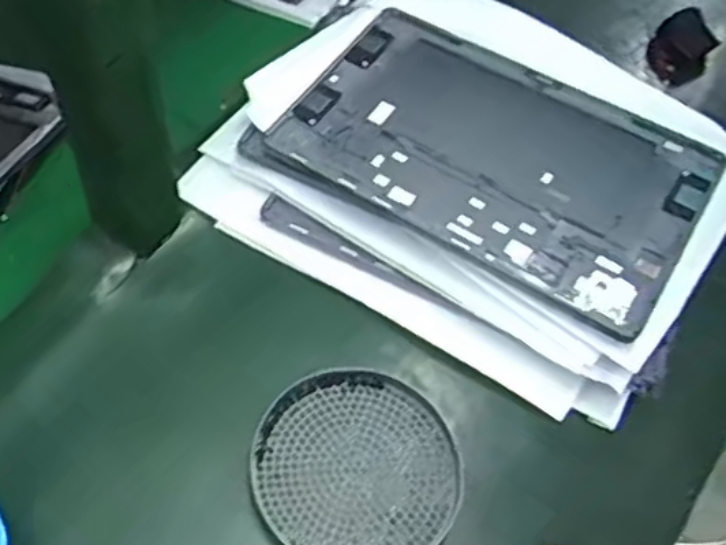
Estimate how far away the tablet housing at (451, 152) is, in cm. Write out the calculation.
Edge pixels: (319, 75), (681, 253)
True size ≈ 26.0 cm
Apparent size = √((681 − 319)² + (253 − 75)²) = 403 px
Focal length ≈ 810 px
Depth = focal length × true size / apparent size = 810 × 26.0 / 403 = 52.3 cm
